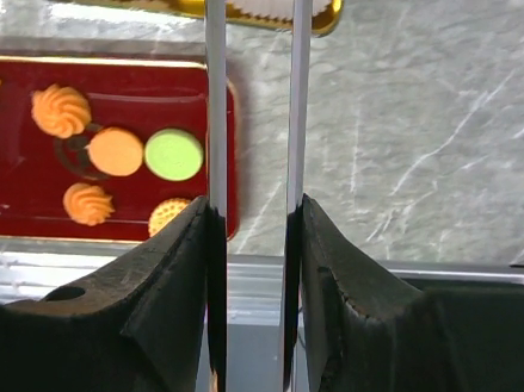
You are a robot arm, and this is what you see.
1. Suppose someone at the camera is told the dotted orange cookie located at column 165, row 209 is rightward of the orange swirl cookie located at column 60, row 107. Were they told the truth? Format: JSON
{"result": "yes"}
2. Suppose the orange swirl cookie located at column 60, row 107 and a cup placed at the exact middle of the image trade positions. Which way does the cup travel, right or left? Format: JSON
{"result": "left"}
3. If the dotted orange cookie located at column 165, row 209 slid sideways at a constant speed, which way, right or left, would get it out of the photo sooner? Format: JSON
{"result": "left"}
